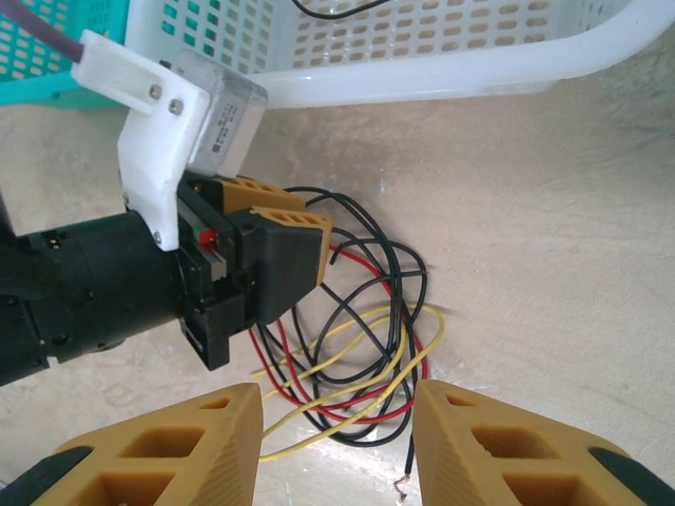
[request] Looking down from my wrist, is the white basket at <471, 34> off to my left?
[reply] No.
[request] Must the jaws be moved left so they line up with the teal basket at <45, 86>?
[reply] Yes.
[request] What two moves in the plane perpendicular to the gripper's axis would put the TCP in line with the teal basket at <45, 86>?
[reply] Left: 19.6 centimetres, up: 4.6 centimetres.
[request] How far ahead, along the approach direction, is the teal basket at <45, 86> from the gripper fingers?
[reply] 22.2 centimetres.
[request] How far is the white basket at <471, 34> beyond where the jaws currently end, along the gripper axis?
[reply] 21.4 centimetres.
